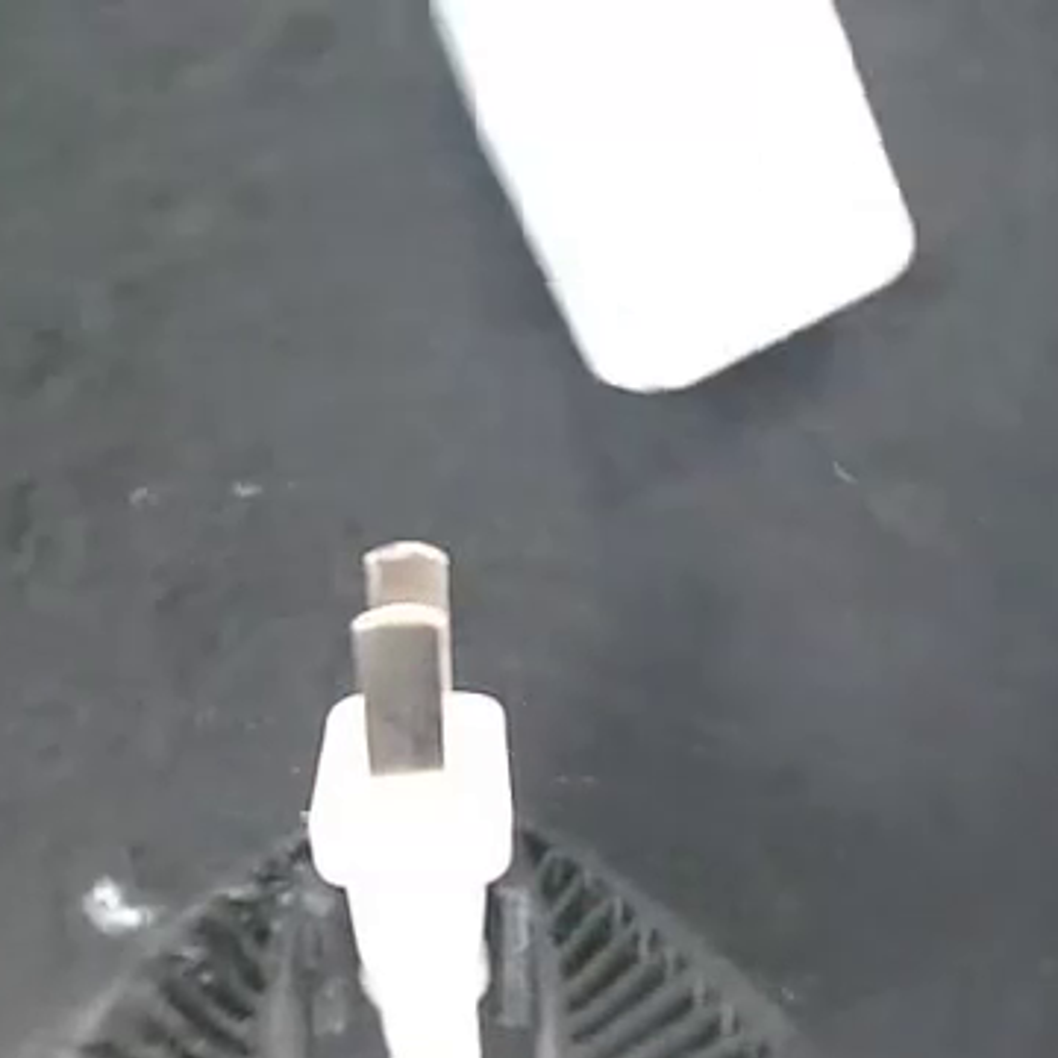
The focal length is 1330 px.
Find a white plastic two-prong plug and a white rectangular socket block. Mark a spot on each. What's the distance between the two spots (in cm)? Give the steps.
White plastic two-prong plug: at (409, 815), depth ~ 11.1 cm
White rectangular socket block: at (689, 160), depth ~ 12.0 cm
Difference in the image plane ~ 6.3 cm
Depth difference = 12.0 - 11.1 = 0.9 cm
Distance = sqrt(difference in the image plane**2 + depth difference**2) = sqrt(6.3**2 + 0.9**2) = 6.4 cm
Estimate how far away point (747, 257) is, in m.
0.122
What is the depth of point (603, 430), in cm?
14.6
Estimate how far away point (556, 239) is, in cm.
12.9
